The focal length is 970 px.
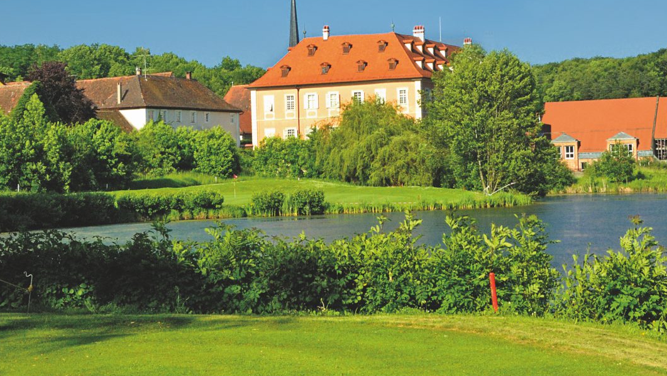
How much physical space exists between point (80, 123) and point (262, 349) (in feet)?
216

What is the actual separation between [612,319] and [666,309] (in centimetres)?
83

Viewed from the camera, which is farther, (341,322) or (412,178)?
(412,178)

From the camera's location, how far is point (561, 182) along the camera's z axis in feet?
230

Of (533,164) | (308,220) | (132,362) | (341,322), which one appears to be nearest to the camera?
(132,362)

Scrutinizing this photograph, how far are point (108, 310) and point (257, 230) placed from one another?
2758 mm

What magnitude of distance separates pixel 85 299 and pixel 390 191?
4822 centimetres

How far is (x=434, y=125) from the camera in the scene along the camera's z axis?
2728 inches

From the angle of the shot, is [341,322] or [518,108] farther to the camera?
[518,108]

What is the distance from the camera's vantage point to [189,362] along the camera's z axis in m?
10.5

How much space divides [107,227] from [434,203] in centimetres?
2006

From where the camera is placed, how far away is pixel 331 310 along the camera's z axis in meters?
15.8

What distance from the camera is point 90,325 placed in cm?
1331

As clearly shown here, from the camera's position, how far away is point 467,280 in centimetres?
1536

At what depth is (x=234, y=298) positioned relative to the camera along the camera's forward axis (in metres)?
15.8

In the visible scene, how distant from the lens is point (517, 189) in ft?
219

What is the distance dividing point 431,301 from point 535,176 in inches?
2068

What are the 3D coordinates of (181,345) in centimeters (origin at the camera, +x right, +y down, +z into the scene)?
(-178, 185, 1159)

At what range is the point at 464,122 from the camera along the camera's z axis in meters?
66.3

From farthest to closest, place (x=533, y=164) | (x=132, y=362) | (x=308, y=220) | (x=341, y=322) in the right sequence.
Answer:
(x=533, y=164), (x=308, y=220), (x=341, y=322), (x=132, y=362)

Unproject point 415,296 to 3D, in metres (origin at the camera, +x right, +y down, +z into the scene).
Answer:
(1.31, 1.72, 15.65)

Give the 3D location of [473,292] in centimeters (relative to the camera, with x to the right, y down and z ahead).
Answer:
(220, 164, 1539)

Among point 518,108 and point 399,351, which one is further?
point 518,108
